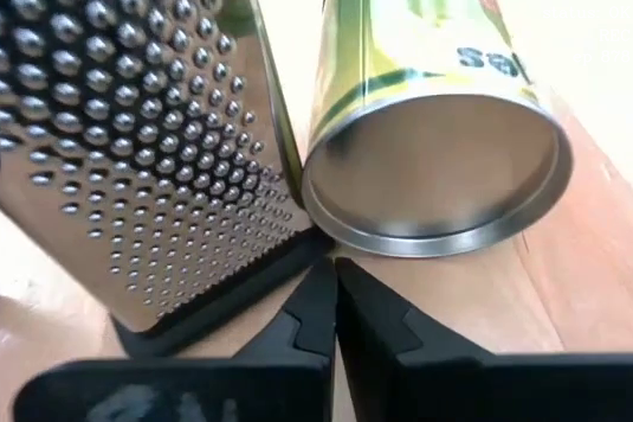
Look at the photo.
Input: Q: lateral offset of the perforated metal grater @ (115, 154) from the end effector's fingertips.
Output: Left 4.6 cm
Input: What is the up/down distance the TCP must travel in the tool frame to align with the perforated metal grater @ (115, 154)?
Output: Up 4.0 cm
